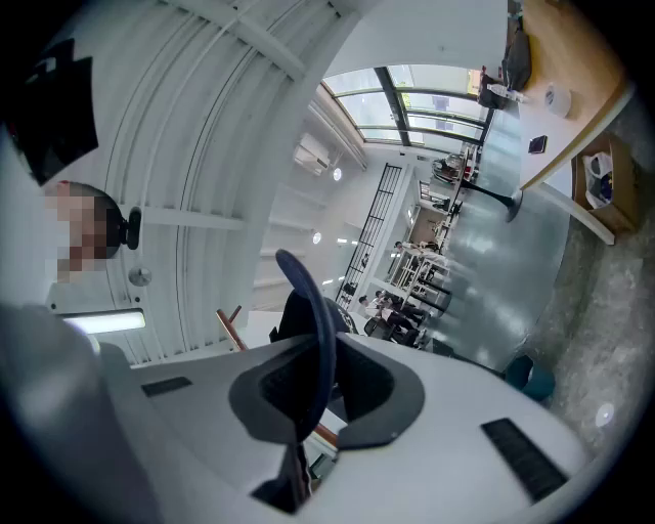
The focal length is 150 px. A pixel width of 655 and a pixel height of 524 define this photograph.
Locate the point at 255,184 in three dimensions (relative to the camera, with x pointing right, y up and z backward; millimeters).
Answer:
(-798, 846, -1573)

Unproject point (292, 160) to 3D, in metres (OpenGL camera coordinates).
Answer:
(-1.291, 3.814, -5.306)

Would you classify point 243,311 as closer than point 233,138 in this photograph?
No

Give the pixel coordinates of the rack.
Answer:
(228, 329)

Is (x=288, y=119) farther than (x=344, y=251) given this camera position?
No

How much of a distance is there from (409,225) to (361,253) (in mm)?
3144

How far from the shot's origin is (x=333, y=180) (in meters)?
7.43

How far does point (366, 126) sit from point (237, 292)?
742.2 cm

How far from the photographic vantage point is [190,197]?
119.7 cm

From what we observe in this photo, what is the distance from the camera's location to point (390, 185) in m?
6.63

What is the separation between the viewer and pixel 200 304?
167.8cm

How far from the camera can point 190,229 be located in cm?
131.9

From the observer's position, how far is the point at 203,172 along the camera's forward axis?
1.19 m

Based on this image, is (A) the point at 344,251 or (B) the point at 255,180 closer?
(B) the point at 255,180

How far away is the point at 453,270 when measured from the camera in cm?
310.0

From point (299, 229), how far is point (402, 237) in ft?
18.15

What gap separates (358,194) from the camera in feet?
24.68

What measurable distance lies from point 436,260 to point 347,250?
4554mm
